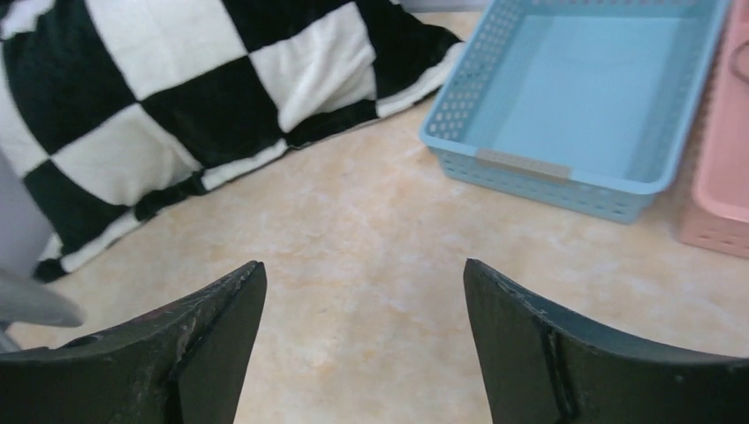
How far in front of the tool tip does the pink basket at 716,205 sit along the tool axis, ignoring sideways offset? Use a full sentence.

Looking down the gripper's axis, the fingertips are behind the pink basket at 716,205 by 90 millimeters.

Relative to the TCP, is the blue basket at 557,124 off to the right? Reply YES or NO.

YES

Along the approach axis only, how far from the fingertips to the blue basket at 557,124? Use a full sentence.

In the pointing direction, the distance still to close between the jaws and the blue basket at 557,124 is 266 millimeters.

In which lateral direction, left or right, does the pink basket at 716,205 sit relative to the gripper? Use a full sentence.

In the photo, the pink basket at 716,205 is found to the right of the gripper.

